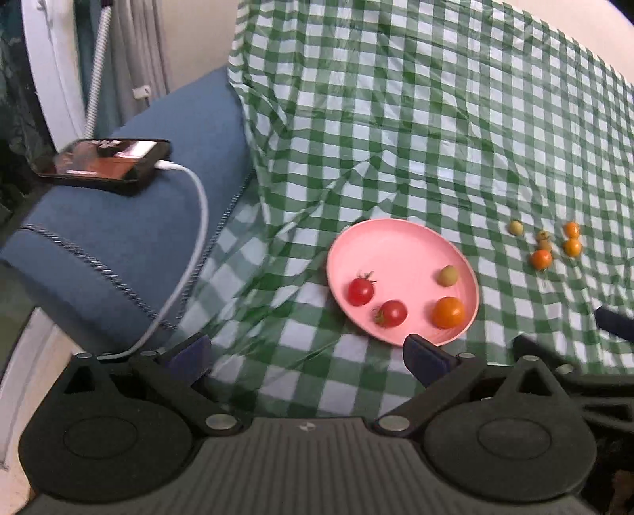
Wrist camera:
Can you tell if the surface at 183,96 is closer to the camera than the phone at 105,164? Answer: Nope.
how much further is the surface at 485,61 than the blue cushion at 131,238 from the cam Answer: Roughly 25.0 cm.
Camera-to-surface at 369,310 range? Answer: Roughly 33.5 cm.
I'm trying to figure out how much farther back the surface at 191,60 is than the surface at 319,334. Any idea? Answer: Roughly 44.4 cm.
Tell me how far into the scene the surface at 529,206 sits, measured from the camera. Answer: Roughly 48.2 cm.
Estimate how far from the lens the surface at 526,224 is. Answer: Roughly 46.6 cm.
